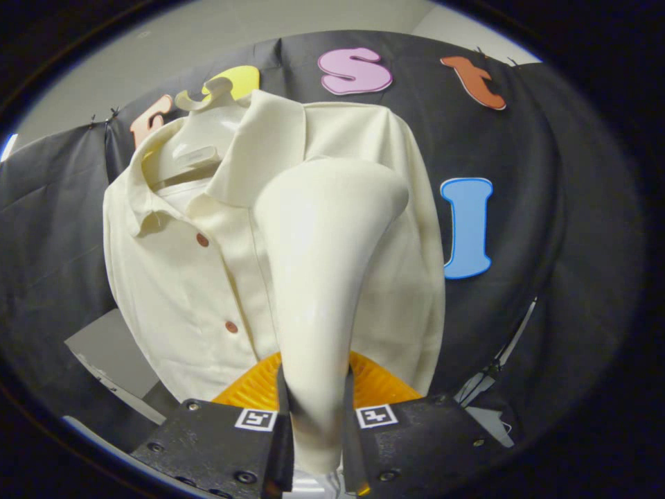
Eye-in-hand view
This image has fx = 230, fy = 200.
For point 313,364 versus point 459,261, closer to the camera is point 313,364.
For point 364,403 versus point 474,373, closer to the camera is point 364,403.
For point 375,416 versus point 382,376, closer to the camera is point 375,416.
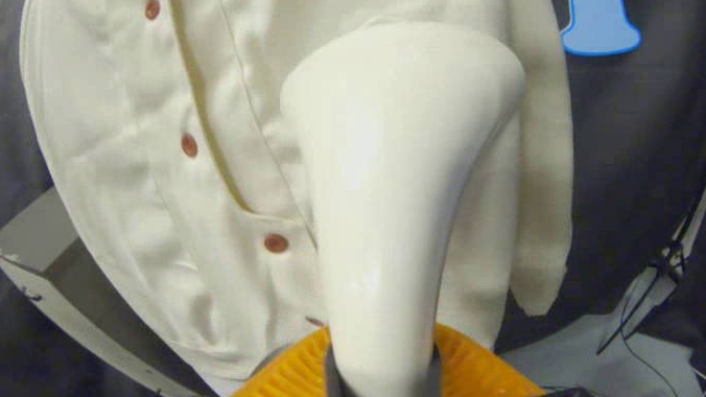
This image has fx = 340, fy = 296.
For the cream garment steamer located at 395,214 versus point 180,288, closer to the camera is the cream garment steamer located at 395,214.
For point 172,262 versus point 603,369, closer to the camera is point 172,262.
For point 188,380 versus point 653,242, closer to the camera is point 188,380.
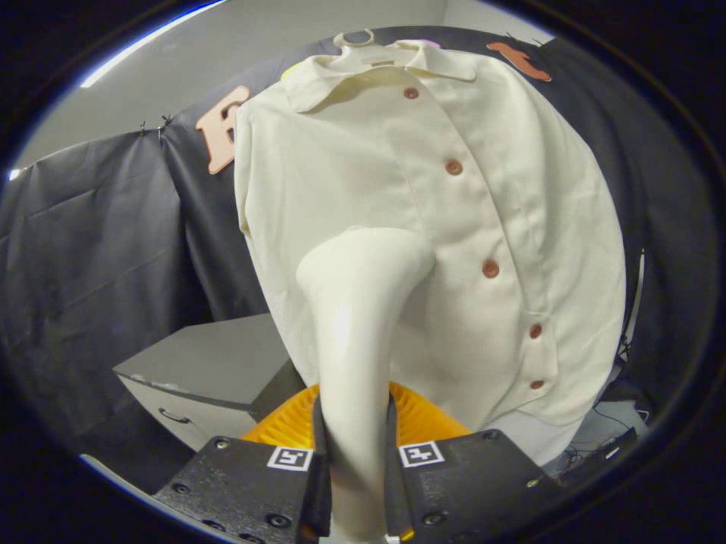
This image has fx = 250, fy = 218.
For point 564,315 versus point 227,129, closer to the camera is point 564,315.
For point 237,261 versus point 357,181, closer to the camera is point 357,181.
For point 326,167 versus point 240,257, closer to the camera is point 326,167.
